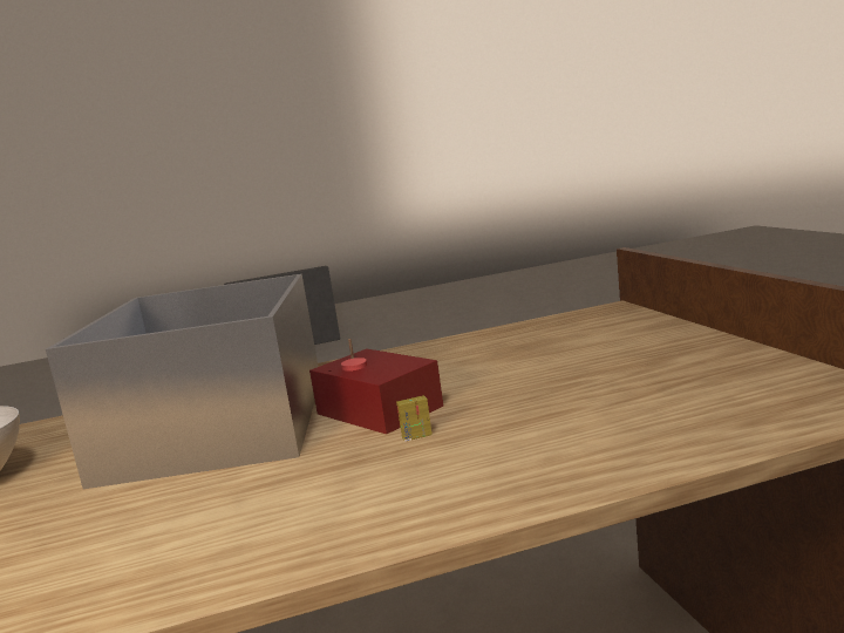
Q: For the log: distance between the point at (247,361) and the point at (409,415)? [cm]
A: 24.0
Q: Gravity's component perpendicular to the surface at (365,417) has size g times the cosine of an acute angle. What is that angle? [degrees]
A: 90
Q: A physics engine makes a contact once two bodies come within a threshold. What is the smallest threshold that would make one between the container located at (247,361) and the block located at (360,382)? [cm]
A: 1.1
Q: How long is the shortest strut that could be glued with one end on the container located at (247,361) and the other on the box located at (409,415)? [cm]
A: 15.0
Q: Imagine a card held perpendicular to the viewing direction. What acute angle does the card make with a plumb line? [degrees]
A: 13
